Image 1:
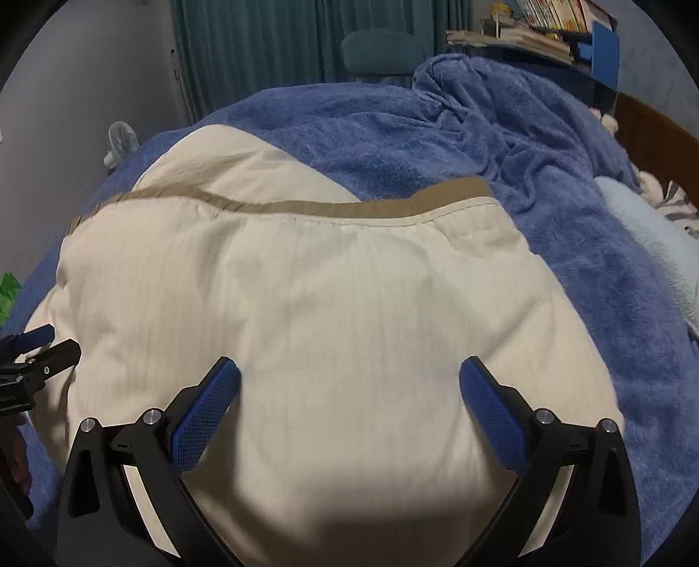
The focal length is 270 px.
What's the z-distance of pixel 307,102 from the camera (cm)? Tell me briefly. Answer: Somewhere near 54.3 cm.
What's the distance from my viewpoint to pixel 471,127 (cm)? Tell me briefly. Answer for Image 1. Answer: 43.0 cm or so.
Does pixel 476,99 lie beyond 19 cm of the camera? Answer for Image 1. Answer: Yep
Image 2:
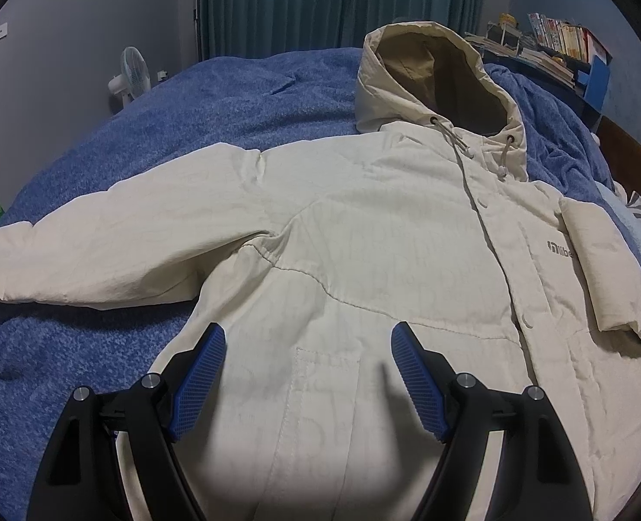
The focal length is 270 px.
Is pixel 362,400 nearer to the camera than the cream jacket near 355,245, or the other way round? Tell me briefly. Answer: The closer one is pixel 362,400.
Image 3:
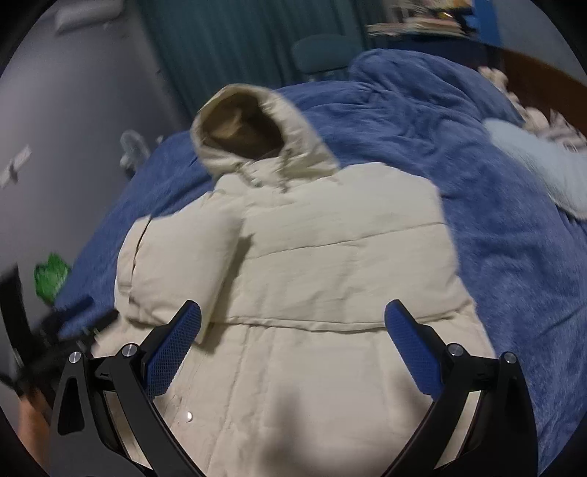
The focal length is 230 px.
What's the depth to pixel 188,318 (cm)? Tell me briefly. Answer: Estimated at 9.4 cm.
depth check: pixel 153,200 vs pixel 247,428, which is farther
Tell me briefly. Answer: The more distant is pixel 153,200.
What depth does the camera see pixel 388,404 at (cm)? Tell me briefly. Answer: Maybe 13.9 cm.
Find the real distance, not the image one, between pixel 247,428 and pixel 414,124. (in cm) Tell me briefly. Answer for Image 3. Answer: About 69.8 cm apart.
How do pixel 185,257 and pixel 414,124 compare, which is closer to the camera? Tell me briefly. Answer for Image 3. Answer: It looks like pixel 185,257 is nearer.
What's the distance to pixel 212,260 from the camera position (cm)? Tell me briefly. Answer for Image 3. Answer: Depth: 25.8 cm.
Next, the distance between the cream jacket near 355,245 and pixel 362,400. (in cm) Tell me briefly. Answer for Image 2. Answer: I get 11.7 cm.
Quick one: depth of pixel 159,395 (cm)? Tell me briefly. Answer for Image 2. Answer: About 6.4 cm from the camera.
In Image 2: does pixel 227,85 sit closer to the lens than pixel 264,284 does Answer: Nope
